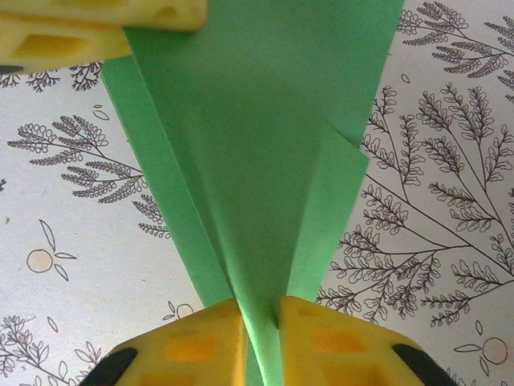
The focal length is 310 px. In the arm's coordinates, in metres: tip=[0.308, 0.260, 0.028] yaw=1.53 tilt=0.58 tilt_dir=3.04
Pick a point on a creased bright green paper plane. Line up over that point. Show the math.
Creased bright green paper plane: pixel (266, 161)
Where the gripper would land: (263, 312)
Offset right in the picture ≈ 0.001 m
Offset up in the picture ≈ 0.045 m
Picture right, in the arm's axes = (cos(yaw), sin(yaw)) = (cos(1.53), sin(1.53)) = (0.041, 0.999)
Picture up, in the arm's axes = (-sin(yaw), cos(yaw)) = (-0.999, 0.041)
Move = offset right · picture right + offset up · picture up = 0.001 · (0.041, 0.999) + 0.045 · (-0.999, 0.041) = (-0.045, 0.003) m
Target = tip + move = (0.308, 0.260) + (-0.045, 0.003) = (0.263, 0.263) m
Length of the move = √((-0.045)² + 0.003²) = 0.045 m
Lined up before the move (within 0.02 m)? 0.045 ≥ 0.02, so no
